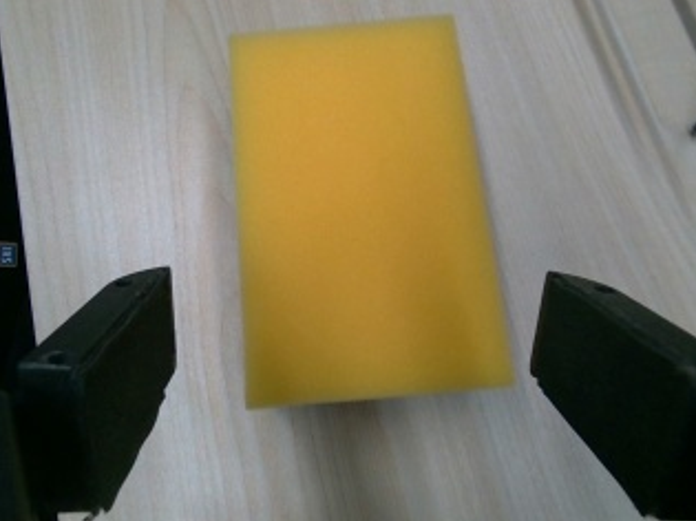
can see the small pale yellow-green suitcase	nope
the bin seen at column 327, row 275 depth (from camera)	not visible
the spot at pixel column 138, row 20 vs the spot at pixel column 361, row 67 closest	the spot at pixel column 361, row 67
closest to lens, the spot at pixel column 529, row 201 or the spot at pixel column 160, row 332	the spot at pixel column 160, row 332
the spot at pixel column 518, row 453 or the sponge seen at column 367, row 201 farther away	the spot at pixel column 518, row 453
